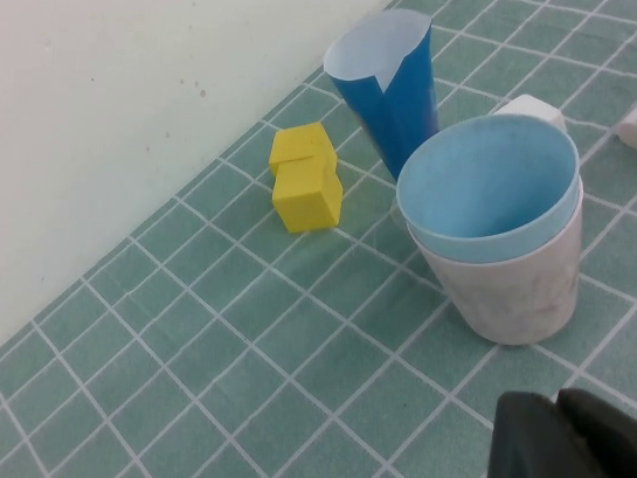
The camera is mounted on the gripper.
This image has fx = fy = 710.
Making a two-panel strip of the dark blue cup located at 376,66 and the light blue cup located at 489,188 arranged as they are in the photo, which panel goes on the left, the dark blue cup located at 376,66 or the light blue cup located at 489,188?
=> the dark blue cup
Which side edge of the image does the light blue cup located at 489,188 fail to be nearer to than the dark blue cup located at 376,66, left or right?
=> left
